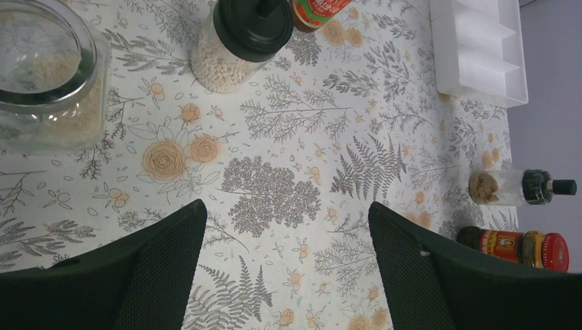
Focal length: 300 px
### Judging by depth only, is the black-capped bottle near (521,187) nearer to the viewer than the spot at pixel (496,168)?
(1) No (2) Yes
(2) Yes

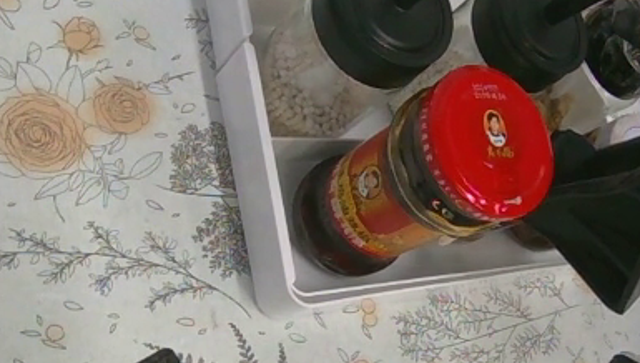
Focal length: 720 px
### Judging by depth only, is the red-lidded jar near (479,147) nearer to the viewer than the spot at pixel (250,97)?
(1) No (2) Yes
(2) Yes

